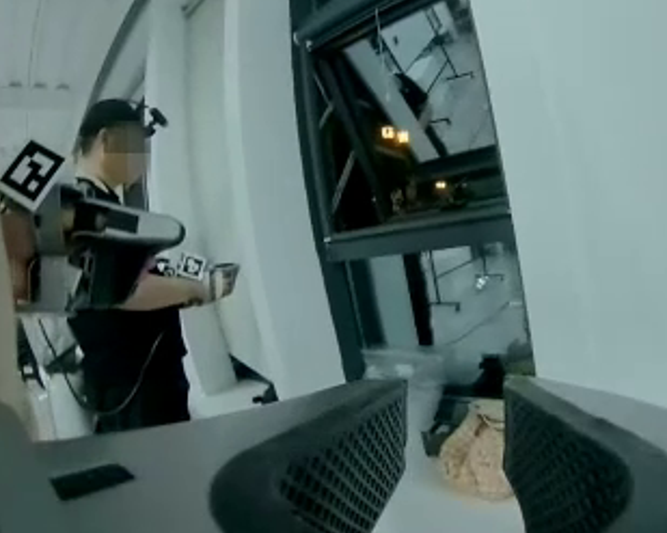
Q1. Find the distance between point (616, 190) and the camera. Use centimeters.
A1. It's about 36.9 cm away.

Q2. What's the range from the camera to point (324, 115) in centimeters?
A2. The camera is 126.5 cm from point (324, 115).

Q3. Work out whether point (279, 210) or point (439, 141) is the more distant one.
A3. Point (279, 210).

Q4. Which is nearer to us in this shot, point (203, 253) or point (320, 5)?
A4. The closer one is point (320, 5).

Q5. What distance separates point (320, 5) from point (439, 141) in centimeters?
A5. Close to 99.2 cm.

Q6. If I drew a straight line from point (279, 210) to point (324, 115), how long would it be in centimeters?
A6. Roughly 44.7 cm in a straight line.

